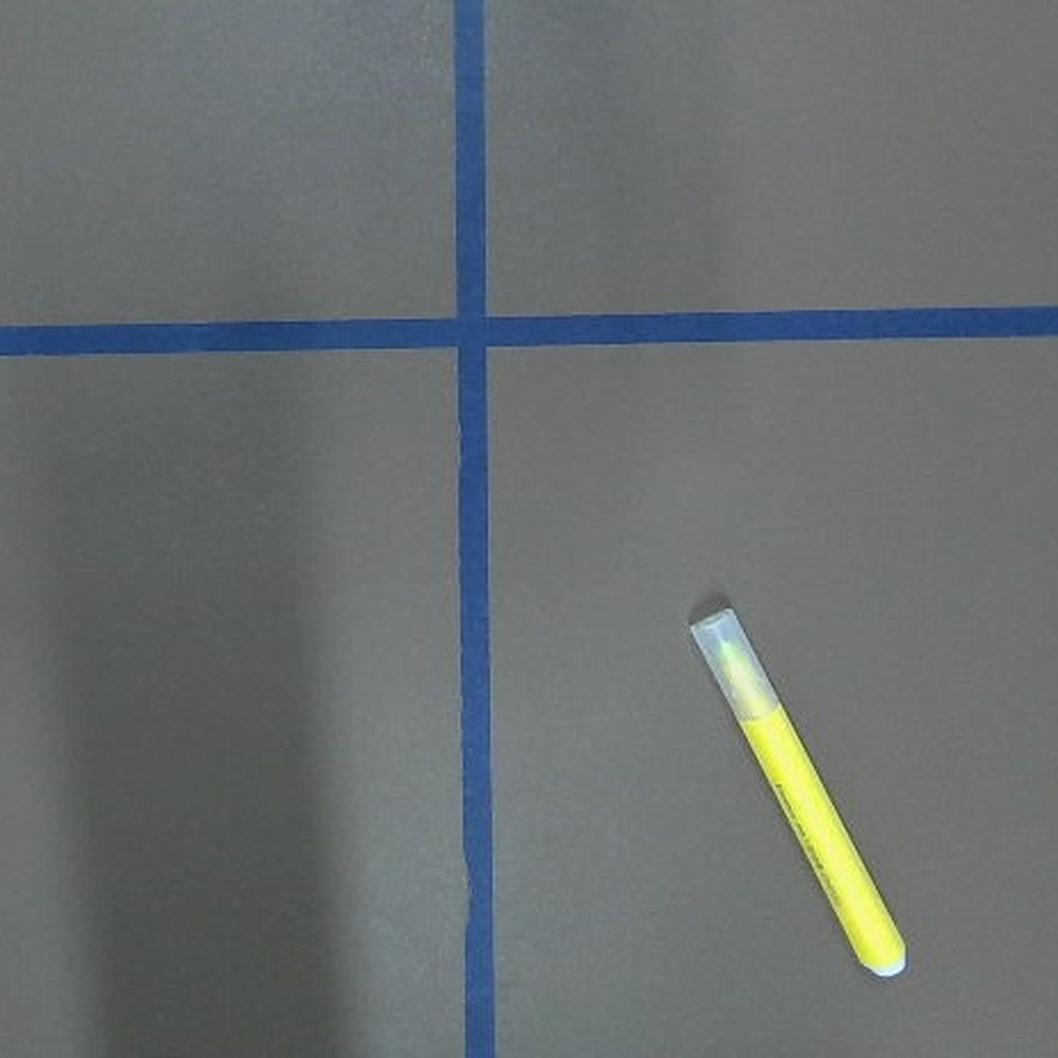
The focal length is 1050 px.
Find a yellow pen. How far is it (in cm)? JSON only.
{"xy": [796, 822], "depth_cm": 35.8}
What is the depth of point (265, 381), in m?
0.36
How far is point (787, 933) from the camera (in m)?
0.37
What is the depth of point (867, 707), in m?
0.36
